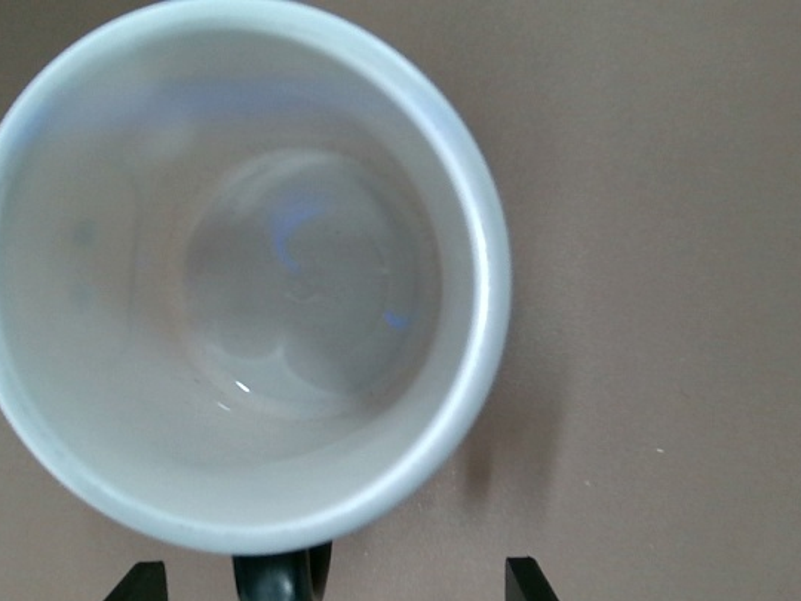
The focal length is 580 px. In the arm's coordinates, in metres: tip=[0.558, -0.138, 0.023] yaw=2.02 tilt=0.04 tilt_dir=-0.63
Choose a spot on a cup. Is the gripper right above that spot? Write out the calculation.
Cup: pixel (239, 263)
Going straight down, the gripper lands at: (345, 530)
Error right in the image ≈ -0.032 m
Error up in the image ≈ 0.088 m
Image right, in the arm's axes = (cos(yaw), sin(yaw)) = (cos(2.02), sin(2.02)) = (-0.434, 0.901)
Image up, in the arm's axes = (-sin(yaw), cos(yaw)) = (-0.901, -0.434)
Move = error right × image right + error up × image up = -0.032 × (-0.434, 0.901) + 0.088 × (-0.901, -0.434) = (-0.065, -0.067) m
Target = tip + move = (0.558, -0.138) + (-0.065, -0.067) = (0.493, -0.205) m
Length of the move = √((-0.065)² + (-0.067)²) = 0.093 m
Lined up (within 0.02 m)? 0.093 ≥ 0.02, so no
